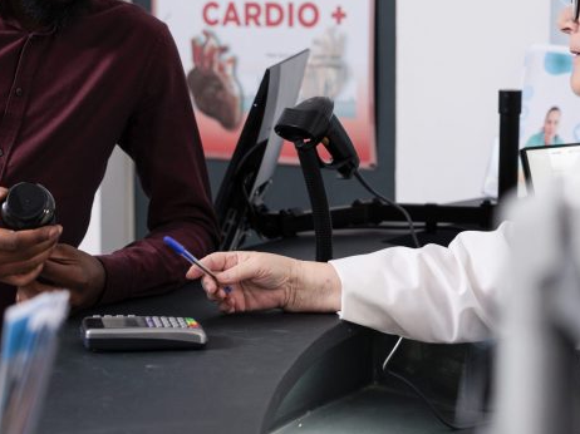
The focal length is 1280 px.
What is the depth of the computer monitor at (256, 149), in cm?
233.0
